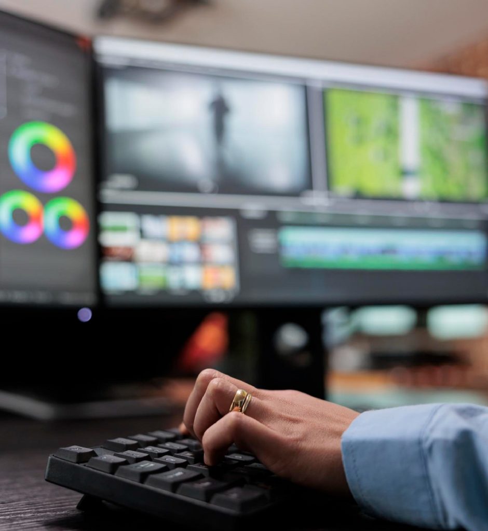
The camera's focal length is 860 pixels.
Is the keyboard key at [172, 479] less than 200 millimeters from the camera? Return a boolean.
Answer:
False
Which one's further back, pixel [263, 416] or pixel [453, 452]? Tell me briefly.
Answer:
That would be pixel [263, 416].
Please tell me the depth of pixel [327, 456] as seen from the camera. (in mm) Tell me briefly.
Answer:
328 millimeters, roughly.
Camera distance of pixel [435, 453] in mm? Tell me briefly.
Answer:
308 millimeters, roughly.
Between the keyboard key at [172, 479] and pixel [435, 453], how far is it in mm? Tell me briefly.
Answer:
approx 95 millimeters
